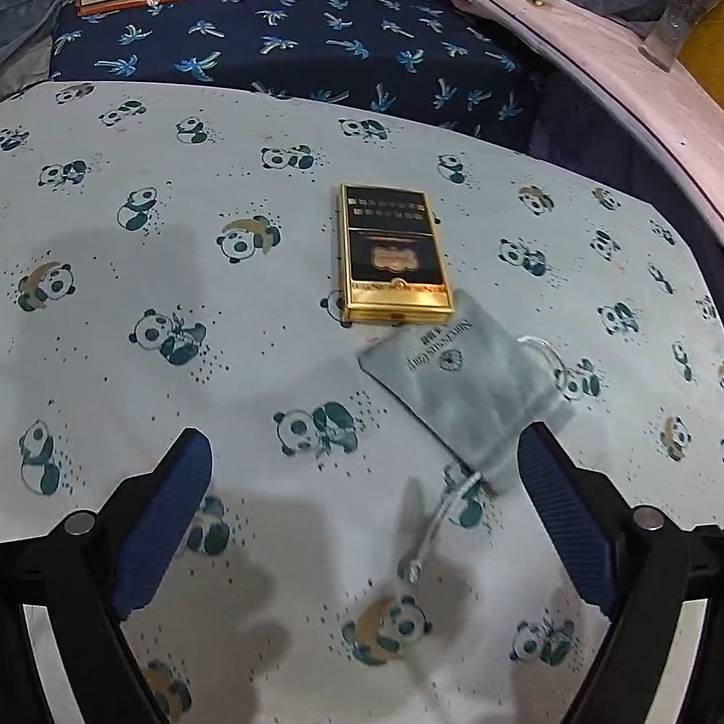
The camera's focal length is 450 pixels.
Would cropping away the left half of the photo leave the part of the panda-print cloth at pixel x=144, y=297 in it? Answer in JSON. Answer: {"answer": "no"}
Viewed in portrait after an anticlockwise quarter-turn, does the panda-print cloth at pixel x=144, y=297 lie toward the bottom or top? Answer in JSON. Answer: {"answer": "bottom"}
